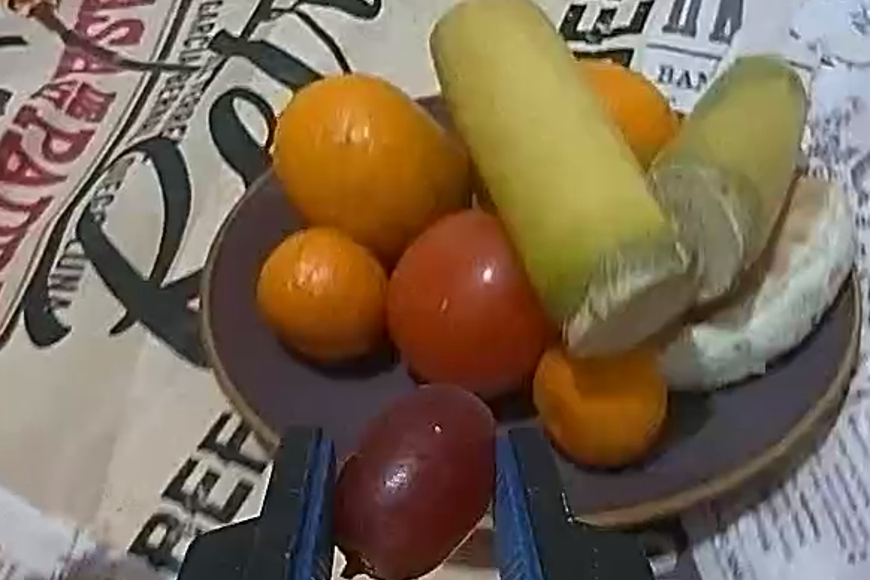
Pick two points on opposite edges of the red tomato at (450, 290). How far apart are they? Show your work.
True span ≈ 4.6 cm
Edges: (421, 233), (503, 393)
Span in the image = sqrt((503 - 421)^2 + (393 - 233)^2) = 180 px
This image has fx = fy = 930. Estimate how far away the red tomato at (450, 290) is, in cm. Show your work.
Distance from the camera = focal length * true span / span in the image = 930 * 4.6 / 180 = 23.8 cm
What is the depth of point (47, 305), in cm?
30.6
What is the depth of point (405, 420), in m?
0.119
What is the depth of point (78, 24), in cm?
43.7
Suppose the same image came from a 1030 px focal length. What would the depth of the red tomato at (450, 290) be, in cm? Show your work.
Distance from the camera = focal length * true span / span in the image = 1030 * 4.6 / 180 = 26.3 cm
